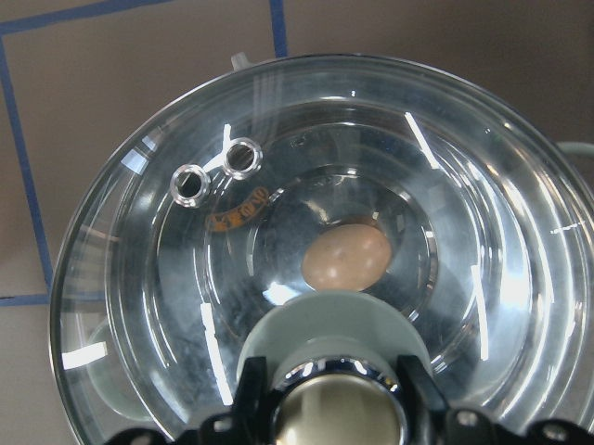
farther object (the surface at 419,128 | the surface at 3,287): the surface at 3,287
camera-to-surface at 208,30 distance: 0.331 m
estimated depth of the surface at 135,355: 0.219 m
distance from camera to the surface at 149,242: 0.222 m
the surface at 144,311 camera depth: 0.224 m
lens-to-surface at 383,386 distance: 0.130 m
